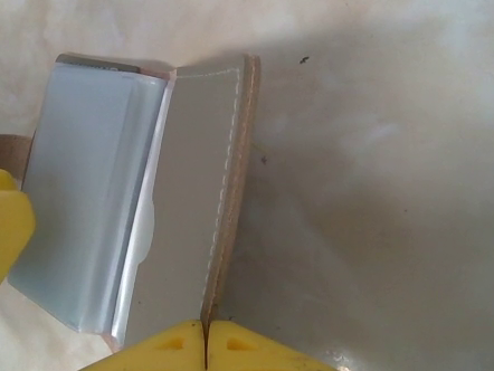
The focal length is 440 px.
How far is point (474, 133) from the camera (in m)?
0.10
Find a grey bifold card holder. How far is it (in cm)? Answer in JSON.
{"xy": [132, 165], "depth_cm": 15.4}
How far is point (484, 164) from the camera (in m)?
0.10
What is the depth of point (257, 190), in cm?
13.6
